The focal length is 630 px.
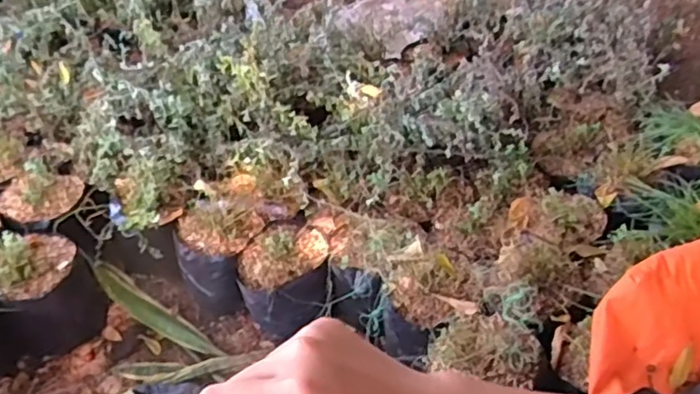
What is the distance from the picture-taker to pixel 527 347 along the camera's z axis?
810 mm

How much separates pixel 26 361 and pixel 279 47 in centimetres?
72.6

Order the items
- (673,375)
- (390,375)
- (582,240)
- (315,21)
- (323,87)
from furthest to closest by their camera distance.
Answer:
(315,21) > (323,87) > (582,240) > (673,375) > (390,375)

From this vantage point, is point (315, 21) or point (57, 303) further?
point (315, 21)

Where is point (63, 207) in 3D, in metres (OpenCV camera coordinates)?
(-0.511, 0.019, 1.119)

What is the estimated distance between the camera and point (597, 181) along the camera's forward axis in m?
1.034

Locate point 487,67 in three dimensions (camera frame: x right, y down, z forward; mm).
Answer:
(251, -236, 1143)

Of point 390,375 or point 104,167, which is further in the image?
point 104,167

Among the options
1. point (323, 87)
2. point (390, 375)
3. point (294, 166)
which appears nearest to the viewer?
point (390, 375)

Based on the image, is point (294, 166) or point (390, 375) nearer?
point (390, 375)

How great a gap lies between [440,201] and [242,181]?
357 millimetres

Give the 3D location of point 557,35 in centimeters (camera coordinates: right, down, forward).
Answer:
(41.9, -32.8, 127.0)

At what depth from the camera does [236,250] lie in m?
1.059

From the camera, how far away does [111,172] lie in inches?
43.22

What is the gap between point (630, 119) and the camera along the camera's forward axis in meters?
1.125

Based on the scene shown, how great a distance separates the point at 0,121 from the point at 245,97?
0.545 meters

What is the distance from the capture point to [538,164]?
115.3 centimetres

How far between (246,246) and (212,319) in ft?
0.549

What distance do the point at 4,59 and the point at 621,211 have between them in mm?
1216

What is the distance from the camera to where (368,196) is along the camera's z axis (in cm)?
107.3

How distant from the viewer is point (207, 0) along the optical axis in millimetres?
1410

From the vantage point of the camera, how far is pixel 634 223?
0.900 m

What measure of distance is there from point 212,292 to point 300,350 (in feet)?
2.791
